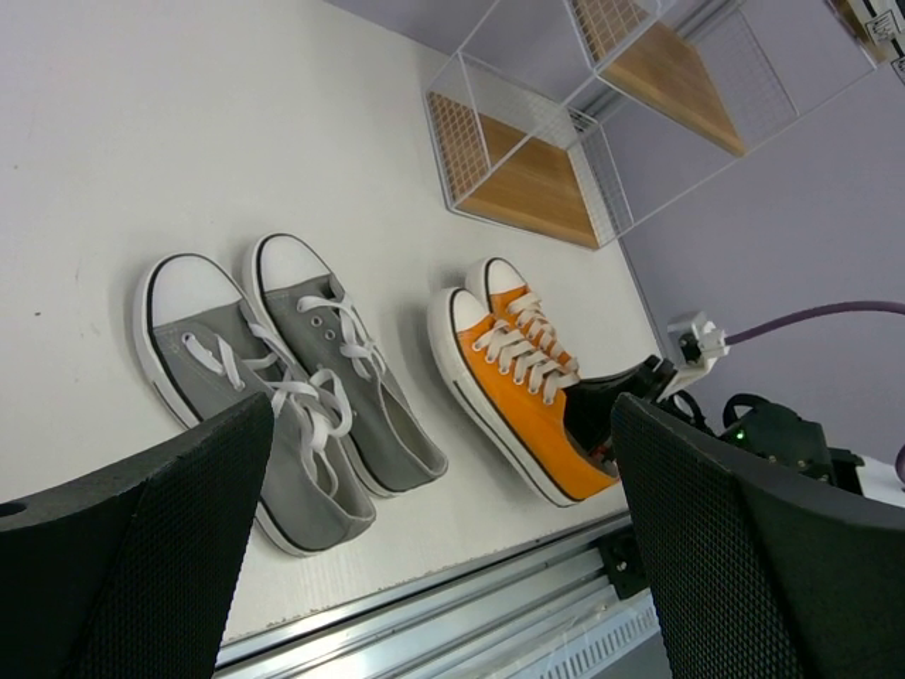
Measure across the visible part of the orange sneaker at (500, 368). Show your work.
Actual size: about 23.9 cm
Opposite edges: (437, 294), (602, 489)
Size in pixels = sqrt((602 - 437)^2 + (489 - 294)^2) = 255 px
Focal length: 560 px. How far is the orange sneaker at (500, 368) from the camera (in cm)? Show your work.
Distance = focal length * actual size / size in pixels = 560 * 23.9 / 255 = 52.5 cm
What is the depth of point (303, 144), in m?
0.588
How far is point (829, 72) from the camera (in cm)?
79.7
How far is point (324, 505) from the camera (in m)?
0.382
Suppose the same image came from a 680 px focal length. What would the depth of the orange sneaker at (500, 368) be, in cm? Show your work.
Distance = focal length * actual size / size in pixels = 680 * 23.9 / 255 = 63.7 cm
